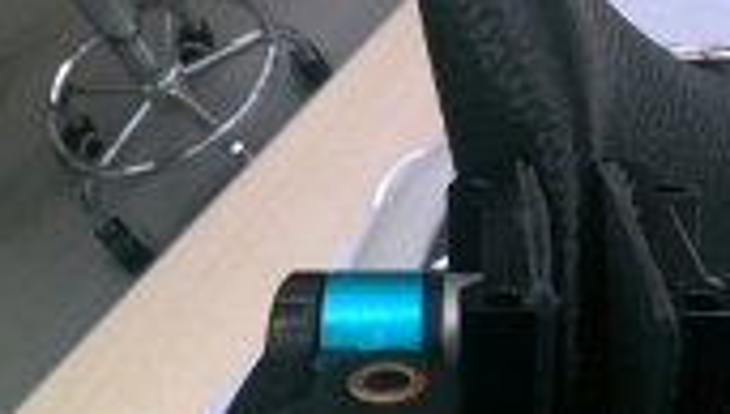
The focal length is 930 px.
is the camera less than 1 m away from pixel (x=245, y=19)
No.
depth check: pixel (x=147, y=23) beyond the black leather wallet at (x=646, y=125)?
Yes.
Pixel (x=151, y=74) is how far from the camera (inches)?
Approximately 47.1 in.
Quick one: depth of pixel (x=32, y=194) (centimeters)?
Approximately 137.6 cm.
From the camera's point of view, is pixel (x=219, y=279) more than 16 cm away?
Yes.
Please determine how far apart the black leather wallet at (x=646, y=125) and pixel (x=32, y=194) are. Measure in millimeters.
Approximately 1339 mm.
